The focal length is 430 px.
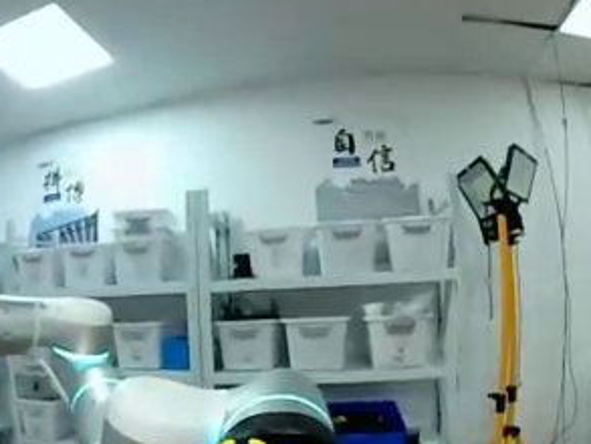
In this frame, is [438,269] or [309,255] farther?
[309,255]

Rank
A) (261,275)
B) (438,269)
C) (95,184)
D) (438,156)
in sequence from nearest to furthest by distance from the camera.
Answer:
(438,269), (261,275), (438,156), (95,184)

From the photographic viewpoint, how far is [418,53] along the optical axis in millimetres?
2312

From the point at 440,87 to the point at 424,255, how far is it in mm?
1252

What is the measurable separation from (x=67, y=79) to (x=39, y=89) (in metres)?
0.239

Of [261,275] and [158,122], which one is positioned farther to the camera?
[158,122]

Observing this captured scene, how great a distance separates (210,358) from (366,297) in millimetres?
859

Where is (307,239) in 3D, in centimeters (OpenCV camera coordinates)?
(5.7, 7.9, 201.4)

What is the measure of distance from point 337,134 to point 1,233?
2.496 m

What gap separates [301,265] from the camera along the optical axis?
1.938 meters

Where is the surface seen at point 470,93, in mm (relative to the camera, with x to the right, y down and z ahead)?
(1120, -839, 2474)

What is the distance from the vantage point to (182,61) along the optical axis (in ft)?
7.485

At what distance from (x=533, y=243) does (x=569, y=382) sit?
0.864 meters

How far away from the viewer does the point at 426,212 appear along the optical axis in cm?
235.2

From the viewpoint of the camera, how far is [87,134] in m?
2.698

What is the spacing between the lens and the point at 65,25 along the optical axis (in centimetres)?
169.5

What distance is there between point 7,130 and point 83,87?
2.907 ft

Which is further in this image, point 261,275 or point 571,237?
point 571,237

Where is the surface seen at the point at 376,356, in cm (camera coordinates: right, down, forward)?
(35.5, 56.3, 174.3)

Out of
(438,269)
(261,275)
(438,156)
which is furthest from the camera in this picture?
(438,156)

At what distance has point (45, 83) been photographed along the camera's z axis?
7.283 feet

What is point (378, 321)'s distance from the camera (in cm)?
173.3

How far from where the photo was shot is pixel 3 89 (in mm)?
2144
